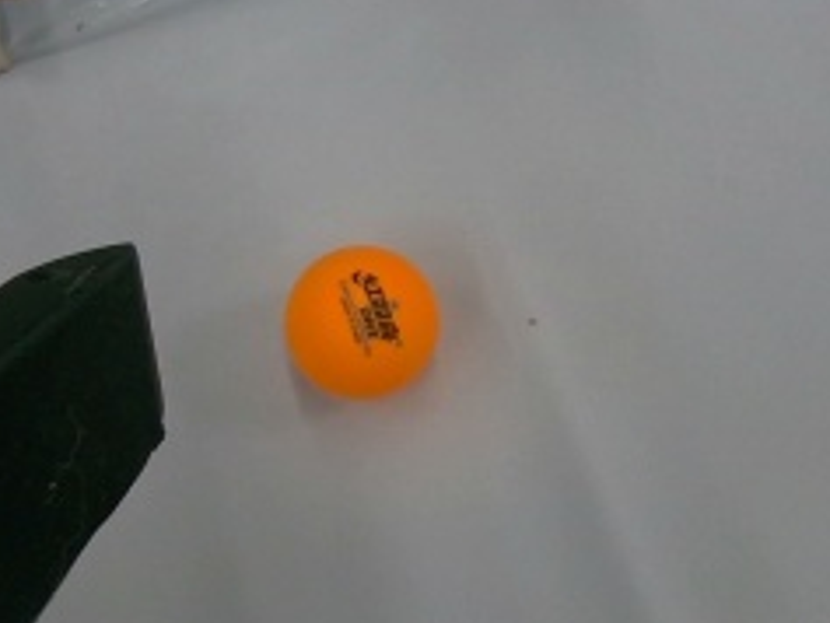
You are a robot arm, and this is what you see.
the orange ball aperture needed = 3.8 centimetres
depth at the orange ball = 18.3 centimetres
